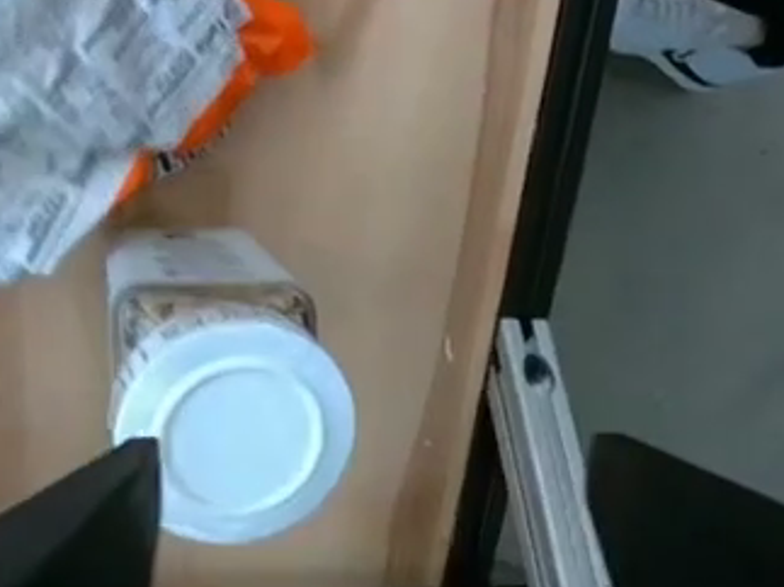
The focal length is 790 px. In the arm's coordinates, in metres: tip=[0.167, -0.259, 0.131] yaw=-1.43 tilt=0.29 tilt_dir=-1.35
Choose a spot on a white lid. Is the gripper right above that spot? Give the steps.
White lid: at (229, 442)
Going straight down, the gripper lands at: (308, 379)
Offset right in the image ≈ -0.015 m
Offset up in the image ≈ -0.009 m
Image right, in the arm's axes = (cos(yaw), sin(yaw)) = (cos(-1.43), sin(-1.43)) = (0.140, -0.990)
Image up, in the arm's axes = (-sin(yaw), cos(yaw)) = (0.990, 0.140)
Move = offset right × image right + offset up × image up = -0.015 × (0.140, -0.990) + (-0.009) × (0.990, 0.140) = (-0.011, 0.014) m
Goal = tip + move = (0.167, -0.259) + (-0.011, 0.014) = (0.156, -0.245) m
Distance to move = √((-0.011)² + 0.014²) = 0.018 m
Lined up (within 0.02 m)? 0.018 < 0.02, so yes
